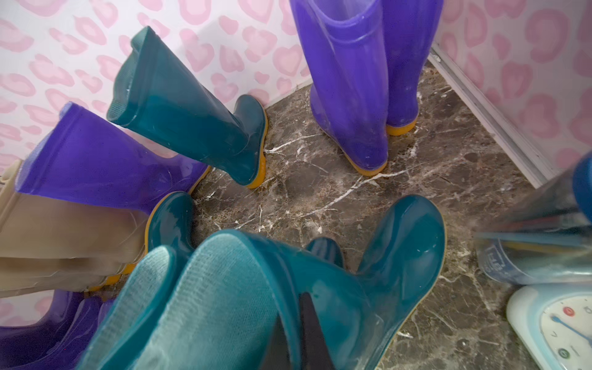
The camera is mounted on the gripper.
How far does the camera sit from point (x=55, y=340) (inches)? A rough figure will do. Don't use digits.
nineteen inches
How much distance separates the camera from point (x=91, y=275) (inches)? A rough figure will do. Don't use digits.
twenty inches
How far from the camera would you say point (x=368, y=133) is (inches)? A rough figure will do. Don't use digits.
eleven inches
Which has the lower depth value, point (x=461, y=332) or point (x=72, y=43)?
point (x=461, y=332)
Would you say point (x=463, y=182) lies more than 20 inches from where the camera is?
no
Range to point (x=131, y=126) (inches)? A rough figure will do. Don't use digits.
ten inches
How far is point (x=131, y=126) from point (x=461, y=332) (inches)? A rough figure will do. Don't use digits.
eighteen inches
